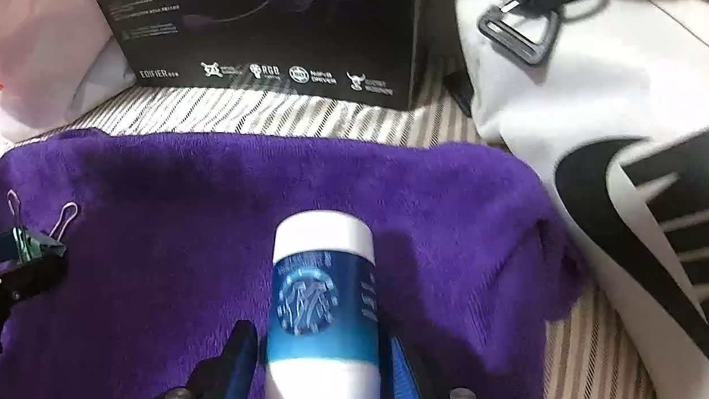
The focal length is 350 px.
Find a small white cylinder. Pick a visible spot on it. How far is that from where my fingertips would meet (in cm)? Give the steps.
Where the fingertips would meet: at (323, 338), depth: about 12.9 cm
Small white cylinder: at (323, 325), depth: about 9.6 cm
Ahead = object depth - fingertip depth = 9.6 - 12.9 = -3.3 cm
Right of the fingertips: about 0.0 cm
Down from the fingertips: about -1.3 cm
Distance = sqrt(ahead^2 + right^2 + down^2) = sqrt((-3.3)^2 + 0.0^2 + (-1.3)^2) = 3.5 cm
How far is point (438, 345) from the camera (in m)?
0.119
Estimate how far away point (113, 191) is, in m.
0.169
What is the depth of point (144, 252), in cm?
15.6
